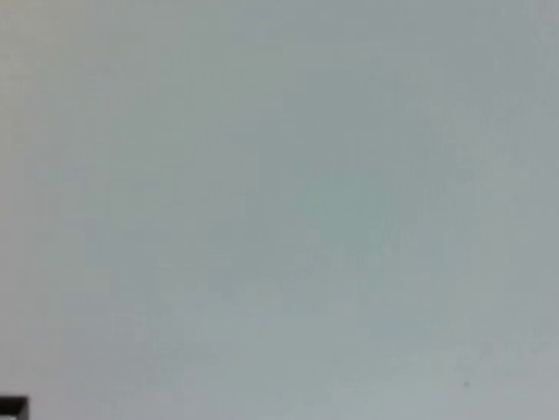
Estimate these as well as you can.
pixel (x=79, y=345) range from camera: 54 cm
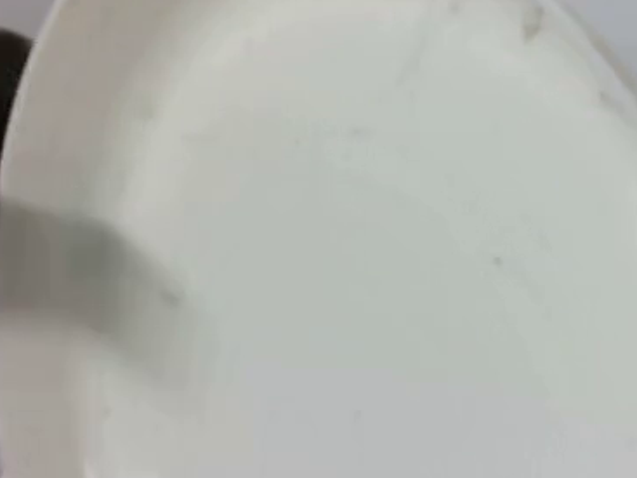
pixel (x=315, y=275) range from camera: 18 cm
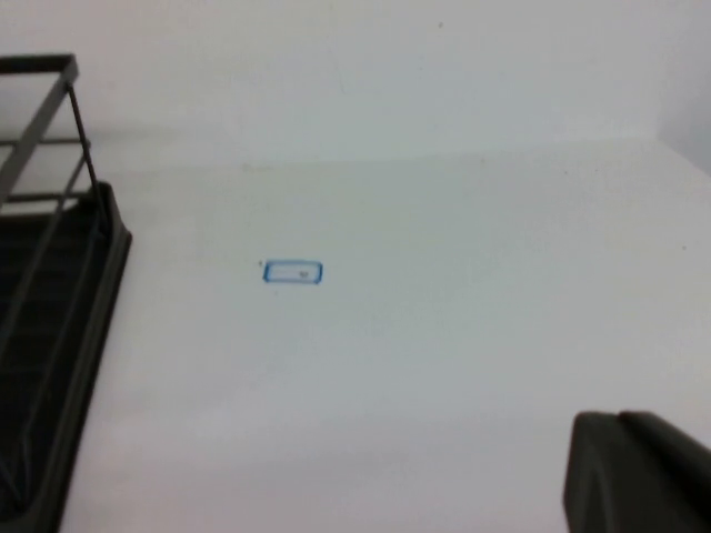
pixel (x=429, y=169) range from camera: 54 cm
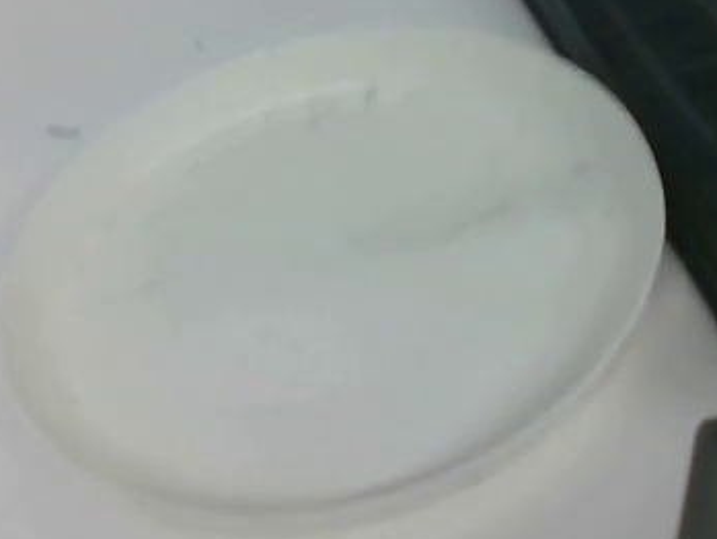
pixel (x=327, y=145) range from camera: 41 cm
